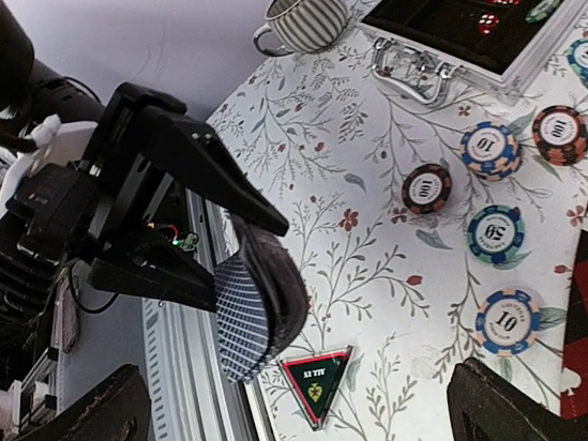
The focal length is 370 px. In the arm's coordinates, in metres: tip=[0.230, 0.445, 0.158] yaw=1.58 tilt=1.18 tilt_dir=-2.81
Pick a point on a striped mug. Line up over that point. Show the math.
Striped mug: pixel (307, 17)
Going straight down, the gripper lands at: (449, 395)
Error right in the picture ≈ -0.039 m
Error up in the picture ≈ 0.397 m
Picture right, in the arm's axes = (cos(yaw), sin(yaw)) = (cos(1.58), sin(1.58)) = (-0.009, 1.000)
Picture up, in the arm's axes = (-sin(yaw), cos(yaw)) = (-1.000, -0.009)
Move = error right × picture right + error up × picture up = -0.039 × (-0.009, 1.000) + 0.397 × (-1.000, -0.009) = (-0.397, -0.043) m
Target = tip + move = (0.230, 0.445) + (-0.397, -0.043) = (-0.167, 0.402) m
Distance to move = √((-0.397)² + (-0.043)²) = 0.399 m
Lined up to begin with (within 0.02 m)? 0.399 ≥ 0.02, so no
